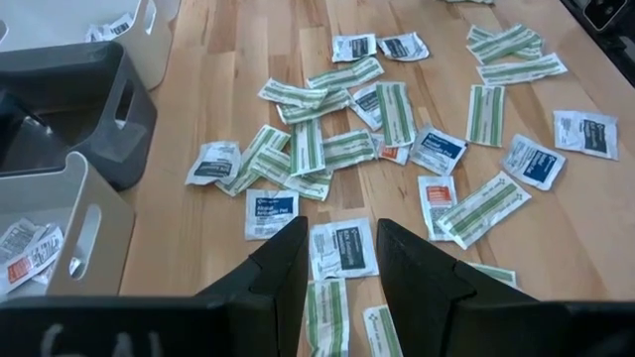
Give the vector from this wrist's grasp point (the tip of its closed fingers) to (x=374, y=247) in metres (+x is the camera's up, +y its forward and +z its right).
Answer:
(-0.038, 0.167, 0.037)

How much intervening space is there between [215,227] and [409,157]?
0.654ft

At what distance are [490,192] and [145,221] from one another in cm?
32.7

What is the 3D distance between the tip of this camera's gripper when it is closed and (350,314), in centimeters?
16.6

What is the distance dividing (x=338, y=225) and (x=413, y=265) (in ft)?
0.701

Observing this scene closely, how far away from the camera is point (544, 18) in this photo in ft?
1.364

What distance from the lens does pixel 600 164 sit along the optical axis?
30.3 centimetres

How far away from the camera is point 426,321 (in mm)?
71

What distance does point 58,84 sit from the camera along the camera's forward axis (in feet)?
1.182

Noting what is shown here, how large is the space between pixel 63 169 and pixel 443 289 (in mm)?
328

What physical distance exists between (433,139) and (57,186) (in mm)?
366

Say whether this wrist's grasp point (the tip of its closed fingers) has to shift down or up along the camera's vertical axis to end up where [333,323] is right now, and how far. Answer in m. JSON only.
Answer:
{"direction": "down", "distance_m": 0.091}

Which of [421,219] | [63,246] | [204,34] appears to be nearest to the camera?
[63,246]

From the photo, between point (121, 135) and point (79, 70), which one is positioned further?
point (79, 70)

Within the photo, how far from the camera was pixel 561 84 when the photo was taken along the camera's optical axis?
14.01 inches

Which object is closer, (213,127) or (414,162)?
(414,162)

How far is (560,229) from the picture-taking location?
27.4 cm

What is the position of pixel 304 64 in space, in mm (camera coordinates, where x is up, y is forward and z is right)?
(146, 403, -20)

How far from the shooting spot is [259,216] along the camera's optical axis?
30.0 cm

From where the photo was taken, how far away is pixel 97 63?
34.3 cm

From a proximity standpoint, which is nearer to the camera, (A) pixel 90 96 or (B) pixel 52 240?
(B) pixel 52 240

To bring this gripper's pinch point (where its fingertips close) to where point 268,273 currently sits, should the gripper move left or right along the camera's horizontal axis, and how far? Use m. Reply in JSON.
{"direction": "left", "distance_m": 0.021}

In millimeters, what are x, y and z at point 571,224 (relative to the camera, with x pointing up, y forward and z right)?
(-38, 275, 218)

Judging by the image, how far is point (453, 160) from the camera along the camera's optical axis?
0.316m

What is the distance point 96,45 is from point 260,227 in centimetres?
25.9

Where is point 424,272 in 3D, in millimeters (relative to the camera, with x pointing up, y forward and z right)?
(-20, 71, 23)

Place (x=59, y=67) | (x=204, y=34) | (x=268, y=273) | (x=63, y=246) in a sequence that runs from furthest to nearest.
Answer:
(x=204, y=34), (x=59, y=67), (x=63, y=246), (x=268, y=273)
